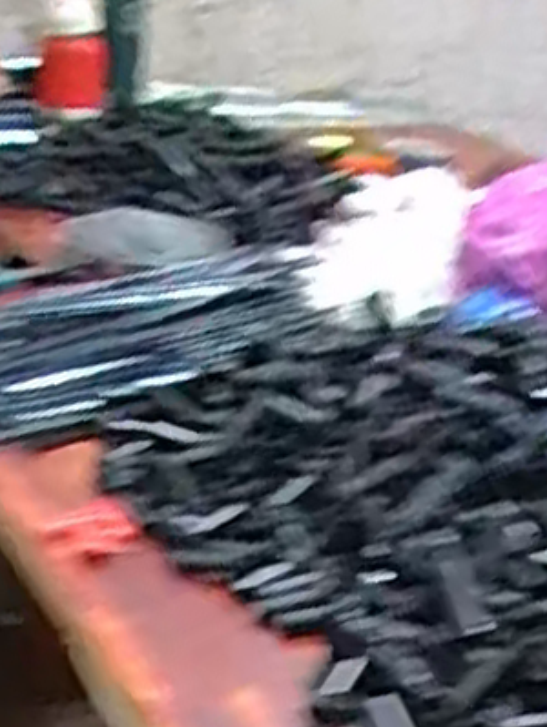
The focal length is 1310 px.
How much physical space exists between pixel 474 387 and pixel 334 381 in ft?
0.273

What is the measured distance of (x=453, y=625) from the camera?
58.3cm

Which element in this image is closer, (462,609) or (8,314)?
(462,609)

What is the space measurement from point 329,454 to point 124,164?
61.7 centimetres

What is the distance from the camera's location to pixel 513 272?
2.963 feet

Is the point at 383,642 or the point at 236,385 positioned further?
the point at 236,385

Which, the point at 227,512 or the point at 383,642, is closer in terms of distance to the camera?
the point at 383,642

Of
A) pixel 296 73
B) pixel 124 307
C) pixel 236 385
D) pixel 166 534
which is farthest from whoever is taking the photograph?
pixel 296 73

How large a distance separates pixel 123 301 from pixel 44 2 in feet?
2.832

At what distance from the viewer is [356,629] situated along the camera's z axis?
23.34 inches

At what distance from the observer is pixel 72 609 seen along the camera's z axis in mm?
623

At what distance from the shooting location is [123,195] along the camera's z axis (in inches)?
48.76

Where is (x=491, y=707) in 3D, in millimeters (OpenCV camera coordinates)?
(89, 141, 538)

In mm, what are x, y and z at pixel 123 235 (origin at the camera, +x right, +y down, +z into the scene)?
(-129, -109, 1126)

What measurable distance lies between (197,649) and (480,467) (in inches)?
6.93

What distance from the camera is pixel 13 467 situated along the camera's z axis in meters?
0.740

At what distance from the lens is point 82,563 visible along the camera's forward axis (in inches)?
25.81

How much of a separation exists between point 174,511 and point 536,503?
18.6 centimetres

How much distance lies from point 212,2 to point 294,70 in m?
0.178

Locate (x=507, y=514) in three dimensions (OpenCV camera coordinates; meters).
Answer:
(0.114, 0.074, 0.641)

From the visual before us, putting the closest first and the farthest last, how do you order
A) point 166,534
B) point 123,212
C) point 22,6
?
point 166,534, point 123,212, point 22,6

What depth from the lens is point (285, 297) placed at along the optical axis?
0.955 meters

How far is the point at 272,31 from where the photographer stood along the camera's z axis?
187.7 centimetres
